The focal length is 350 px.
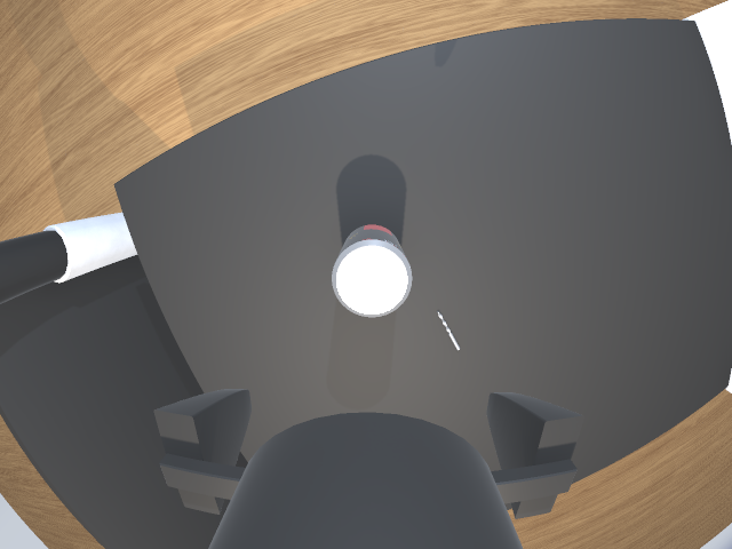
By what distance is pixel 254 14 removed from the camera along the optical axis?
0.879 metres

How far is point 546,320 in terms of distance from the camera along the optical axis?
16.57 inches

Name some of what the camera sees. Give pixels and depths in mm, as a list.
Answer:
- can [372,272]: 283 mm

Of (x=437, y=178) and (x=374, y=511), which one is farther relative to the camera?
(x=437, y=178)

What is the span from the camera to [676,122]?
0.346 metres

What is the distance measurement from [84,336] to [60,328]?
0.175 ft

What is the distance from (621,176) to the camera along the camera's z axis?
1.219 ft

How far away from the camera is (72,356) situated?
0.427 meters

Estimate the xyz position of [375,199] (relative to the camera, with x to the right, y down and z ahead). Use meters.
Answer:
(0.011, -0.084, 0.388)

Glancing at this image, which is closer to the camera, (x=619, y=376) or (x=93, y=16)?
(x=619, y=376)

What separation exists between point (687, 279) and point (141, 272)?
1.055 m

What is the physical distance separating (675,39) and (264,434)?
0.888 metres

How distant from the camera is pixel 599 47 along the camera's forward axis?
1.079 ft

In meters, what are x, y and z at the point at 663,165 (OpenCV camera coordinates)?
(0.428, -0.157, 0.363)

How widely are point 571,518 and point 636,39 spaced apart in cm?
215.0

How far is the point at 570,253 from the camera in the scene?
1.308 ft

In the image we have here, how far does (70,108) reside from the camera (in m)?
0.936

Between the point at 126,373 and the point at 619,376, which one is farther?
the point at 126,373
